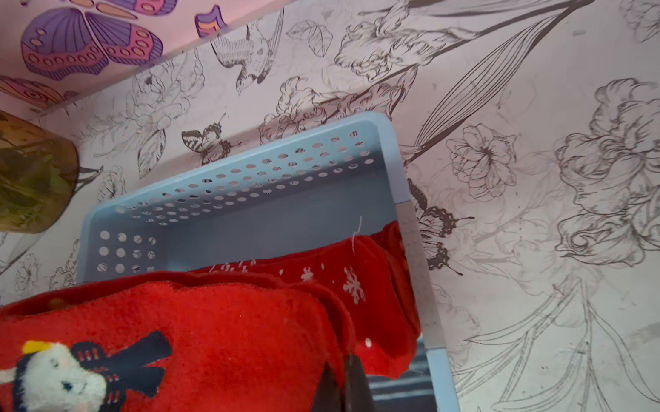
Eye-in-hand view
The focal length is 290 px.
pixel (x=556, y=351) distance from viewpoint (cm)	19.8
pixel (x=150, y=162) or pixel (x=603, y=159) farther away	pixel (x=150, y=162)
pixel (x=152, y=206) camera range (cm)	28.2
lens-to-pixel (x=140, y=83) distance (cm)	43.4
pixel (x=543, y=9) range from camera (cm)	25.5
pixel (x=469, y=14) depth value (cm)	28.0
